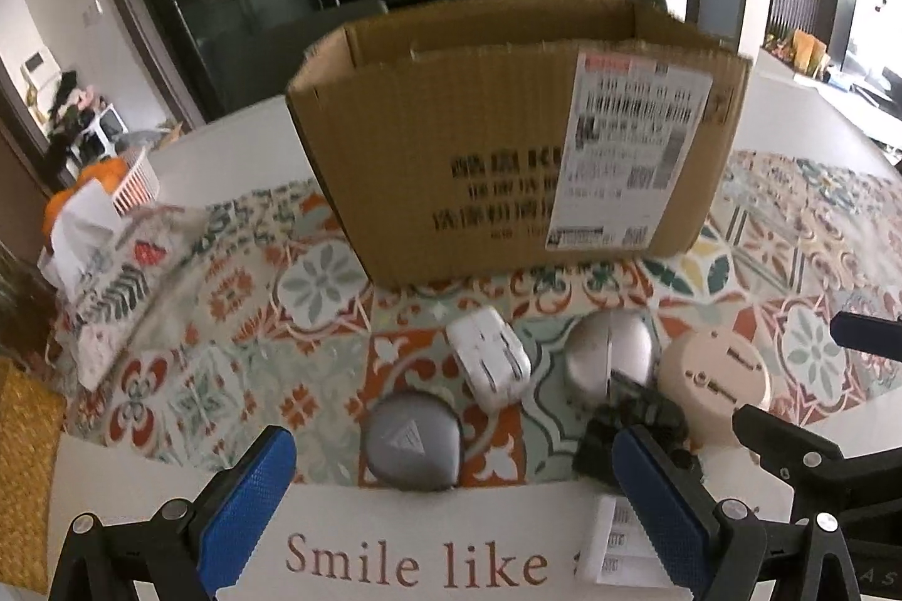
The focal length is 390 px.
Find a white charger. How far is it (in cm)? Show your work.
Position in the image: (488, 363)
Endpoints: (462, 372), (521, 342)
Size in the image = sqrt((521 - 462)**2 + (372 - 342)**2) = 66 px
Actual size ~ 3.2 cm
Distance from the camera = focal length * actual size / size in the image = 390 * 3.2 / 66 = 18.9 cm
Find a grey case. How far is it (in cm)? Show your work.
Position in the image: (412, 449)
Endpoints: (361, 441), (461, 441)
Size in the image = 461 - 361 = 100 px
Actual size ~ 5.1 cm
Distance from the camera = focal length * actual size / size in the image = 390 * 5.1 / 100 = 19.9 cm
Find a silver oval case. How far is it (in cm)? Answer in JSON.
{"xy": [609, 350], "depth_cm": 19.3}
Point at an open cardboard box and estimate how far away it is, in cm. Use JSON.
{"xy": [521, 145], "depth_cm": 17.2}
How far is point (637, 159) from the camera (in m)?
0.178
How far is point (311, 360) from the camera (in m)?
0.251
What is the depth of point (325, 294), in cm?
28.0
